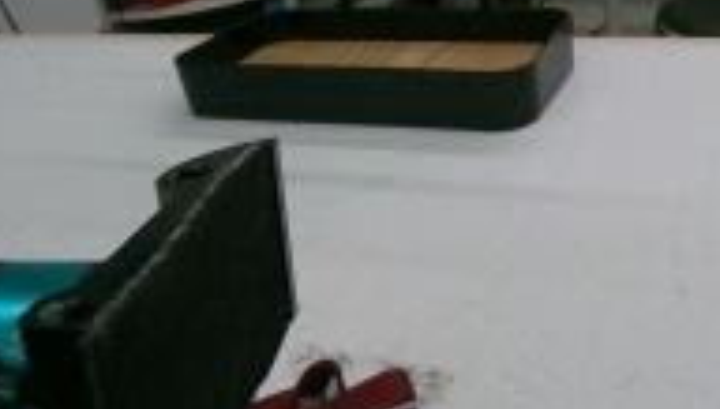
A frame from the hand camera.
At what distance from the camera does point (x=163, y=328) appear (millimetres)?
79
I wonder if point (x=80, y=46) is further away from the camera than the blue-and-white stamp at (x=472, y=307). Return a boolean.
not in view
Find the tray and give the pixel.
(x=373, y=69)
